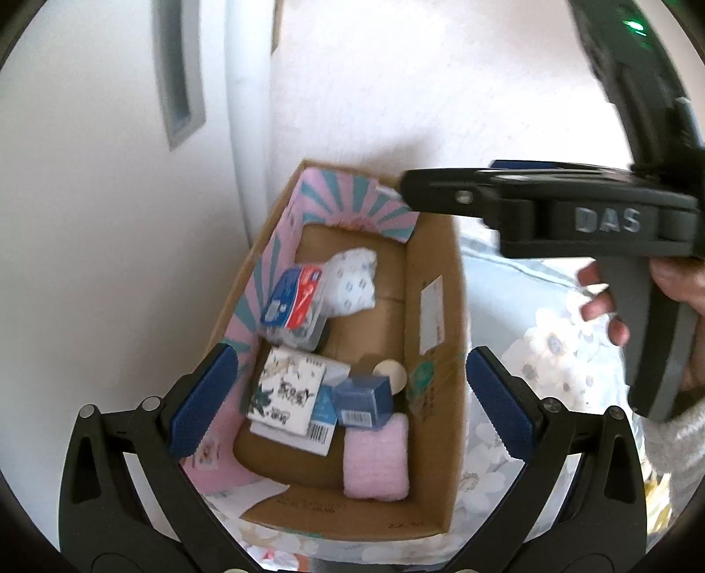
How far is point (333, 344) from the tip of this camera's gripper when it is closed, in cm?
16.1

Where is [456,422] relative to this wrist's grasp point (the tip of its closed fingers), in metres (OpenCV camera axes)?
(0.076, 0.061, 0.037)

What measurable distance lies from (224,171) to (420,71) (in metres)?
0.24

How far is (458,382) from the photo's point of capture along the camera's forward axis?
182 mm

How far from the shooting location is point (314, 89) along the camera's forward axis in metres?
0.23

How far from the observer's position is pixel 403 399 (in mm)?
254

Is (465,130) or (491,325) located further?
(491,325)

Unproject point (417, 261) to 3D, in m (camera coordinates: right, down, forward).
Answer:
(0.080, -0.035, 0.322)

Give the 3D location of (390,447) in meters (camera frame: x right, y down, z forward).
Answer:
(0.032, 0.129, 0.195)

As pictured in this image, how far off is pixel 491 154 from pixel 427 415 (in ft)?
0.98

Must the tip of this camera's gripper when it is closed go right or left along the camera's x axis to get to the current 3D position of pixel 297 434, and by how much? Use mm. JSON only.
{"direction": "left", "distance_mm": 48}

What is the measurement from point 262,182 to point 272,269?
0.13m

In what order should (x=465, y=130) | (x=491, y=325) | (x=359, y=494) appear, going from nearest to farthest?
1. (x=359, y=494)
2. (x=465, y=130)
3. (x=491, y=325)

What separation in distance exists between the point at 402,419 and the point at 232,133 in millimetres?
346

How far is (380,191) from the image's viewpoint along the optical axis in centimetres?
30.9

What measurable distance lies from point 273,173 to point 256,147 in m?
0.05

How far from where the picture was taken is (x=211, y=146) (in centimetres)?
23.5

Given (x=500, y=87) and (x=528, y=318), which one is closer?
(x=500, y=87)

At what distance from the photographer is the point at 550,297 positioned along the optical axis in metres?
0.40

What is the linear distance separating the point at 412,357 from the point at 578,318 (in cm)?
39.7

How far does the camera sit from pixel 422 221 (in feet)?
1.10

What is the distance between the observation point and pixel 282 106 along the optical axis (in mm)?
245

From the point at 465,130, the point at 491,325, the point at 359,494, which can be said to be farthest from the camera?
the point at 491,325

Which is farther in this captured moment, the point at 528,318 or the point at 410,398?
the point at 528,318

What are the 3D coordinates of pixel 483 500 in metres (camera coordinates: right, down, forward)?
(0.160, 0.257, 0.225)

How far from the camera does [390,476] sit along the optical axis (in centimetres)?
17.8

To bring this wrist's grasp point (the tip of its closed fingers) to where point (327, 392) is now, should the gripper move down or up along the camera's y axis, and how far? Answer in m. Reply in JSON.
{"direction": "down", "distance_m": 0.058}
